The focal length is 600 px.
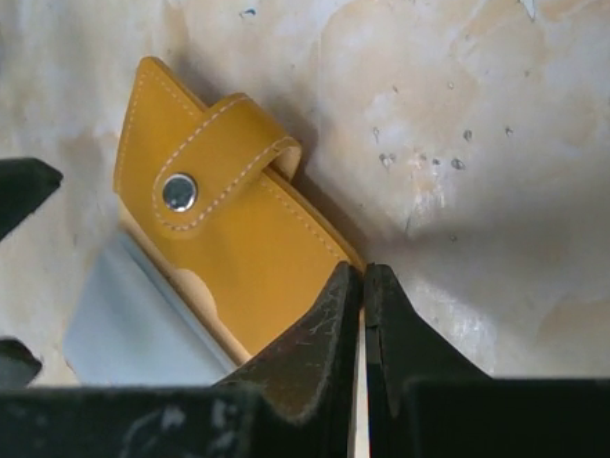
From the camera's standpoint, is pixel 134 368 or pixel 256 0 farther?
pixel 134 368

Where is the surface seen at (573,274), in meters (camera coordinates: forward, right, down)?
(0.127, 0.060, 0.010)

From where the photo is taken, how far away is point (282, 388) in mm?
77

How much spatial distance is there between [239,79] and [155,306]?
0.091m

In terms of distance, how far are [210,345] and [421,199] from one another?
0.098 meters

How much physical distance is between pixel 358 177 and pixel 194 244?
0.201ft

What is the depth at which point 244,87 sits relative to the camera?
18.2 cm

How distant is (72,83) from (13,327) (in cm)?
15.2

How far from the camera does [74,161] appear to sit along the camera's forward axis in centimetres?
25.6

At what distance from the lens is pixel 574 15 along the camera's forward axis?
0.373ft

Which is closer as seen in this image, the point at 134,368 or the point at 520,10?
the point at 520,10

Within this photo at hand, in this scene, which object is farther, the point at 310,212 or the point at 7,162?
the point at 7,162

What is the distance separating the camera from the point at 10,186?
0.218 meters

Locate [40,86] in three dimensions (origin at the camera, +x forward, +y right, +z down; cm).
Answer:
(26.1, -10.9, -6.0)

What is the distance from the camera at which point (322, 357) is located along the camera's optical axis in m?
0.088

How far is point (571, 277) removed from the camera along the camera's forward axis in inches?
5.01

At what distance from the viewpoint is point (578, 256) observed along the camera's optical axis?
0.125 metres

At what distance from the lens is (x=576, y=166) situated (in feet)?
0.397

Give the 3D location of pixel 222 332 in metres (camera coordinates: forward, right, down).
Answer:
(0.208, -0.027, 0.034)

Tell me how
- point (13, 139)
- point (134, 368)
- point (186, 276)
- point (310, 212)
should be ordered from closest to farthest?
point (310, 212), point (186, 276), point (134, 368), point (13, 139)

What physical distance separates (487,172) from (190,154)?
0.076m

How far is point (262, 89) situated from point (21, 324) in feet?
0.712

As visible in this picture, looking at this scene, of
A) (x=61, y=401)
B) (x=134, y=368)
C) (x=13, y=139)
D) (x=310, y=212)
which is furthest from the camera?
(x=13, y=139)
